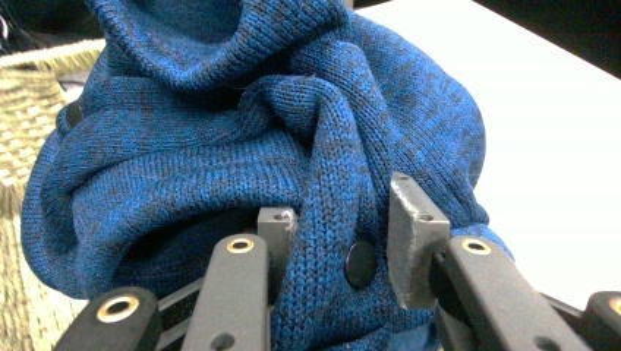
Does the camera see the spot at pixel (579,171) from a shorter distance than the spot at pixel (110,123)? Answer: no
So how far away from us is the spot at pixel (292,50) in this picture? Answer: about 3.6 in
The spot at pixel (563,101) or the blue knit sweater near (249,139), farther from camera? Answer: the spot at pixel (563,101)
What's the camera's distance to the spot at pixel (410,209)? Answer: about 3.1 in
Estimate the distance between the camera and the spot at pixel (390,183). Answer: about 3.6 in
